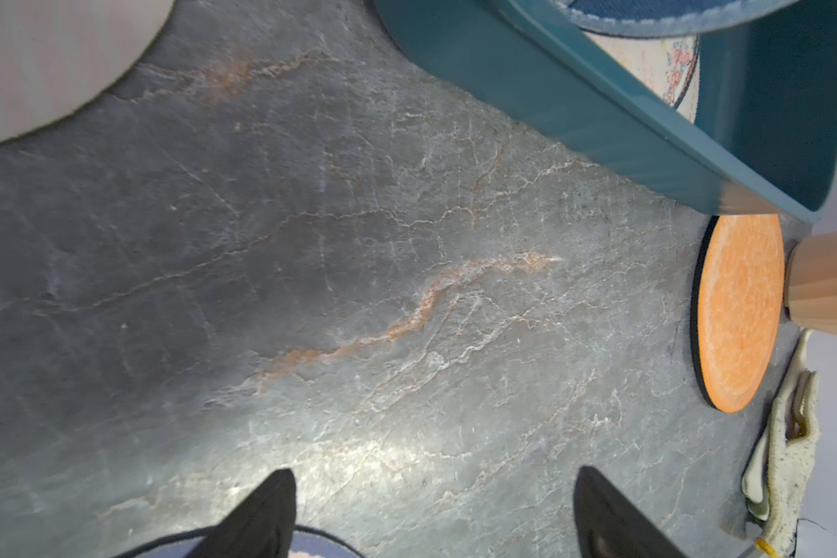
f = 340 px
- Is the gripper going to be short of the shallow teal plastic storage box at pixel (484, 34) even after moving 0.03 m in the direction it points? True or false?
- true
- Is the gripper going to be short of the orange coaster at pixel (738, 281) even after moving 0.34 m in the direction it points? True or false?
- false
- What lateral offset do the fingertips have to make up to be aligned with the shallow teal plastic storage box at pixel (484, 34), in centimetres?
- 2 cm right
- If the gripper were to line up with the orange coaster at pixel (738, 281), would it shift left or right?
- right
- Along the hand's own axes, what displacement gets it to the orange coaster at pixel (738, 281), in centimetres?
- 31 cm right, 5 cm down, 24 cm forward
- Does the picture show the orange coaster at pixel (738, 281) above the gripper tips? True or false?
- true
